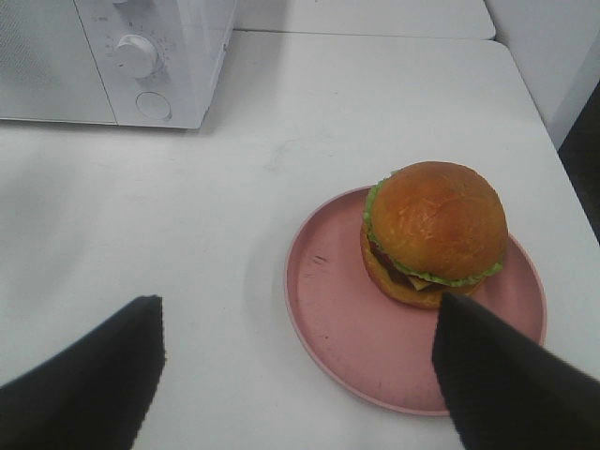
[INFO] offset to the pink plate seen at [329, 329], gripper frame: Right: 2.7 centimetres, down: 14.9 centimetres, forward: 20.9 centimetres
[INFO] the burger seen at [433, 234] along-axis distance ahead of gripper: 18.2 centimetres
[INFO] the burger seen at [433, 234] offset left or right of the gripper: Right: 9.2 centimetres
